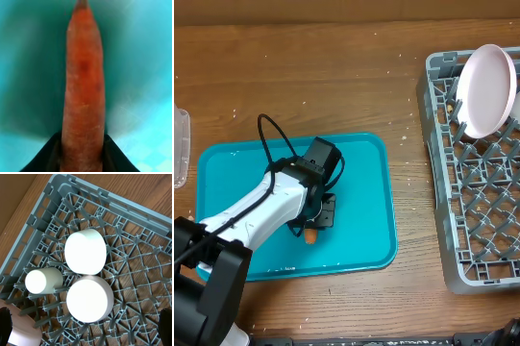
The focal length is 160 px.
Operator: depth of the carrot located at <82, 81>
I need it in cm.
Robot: 6.8 cm
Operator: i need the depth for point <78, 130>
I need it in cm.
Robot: 7.3 cm
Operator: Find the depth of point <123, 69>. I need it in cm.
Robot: 8.1 cm
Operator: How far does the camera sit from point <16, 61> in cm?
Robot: 7.8 cm
